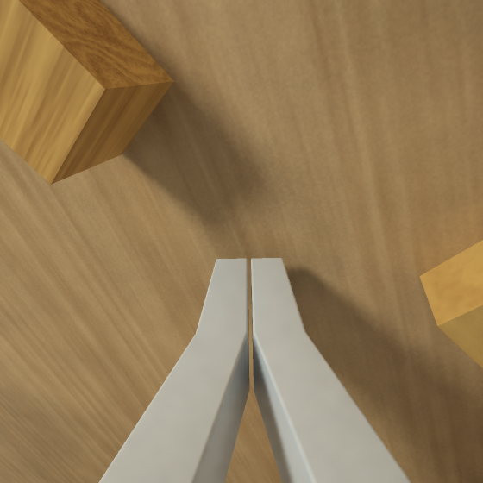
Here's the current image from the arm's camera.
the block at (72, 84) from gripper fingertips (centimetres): 6
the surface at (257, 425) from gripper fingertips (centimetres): 8
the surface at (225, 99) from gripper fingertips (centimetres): 5
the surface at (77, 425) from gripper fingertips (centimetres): 17
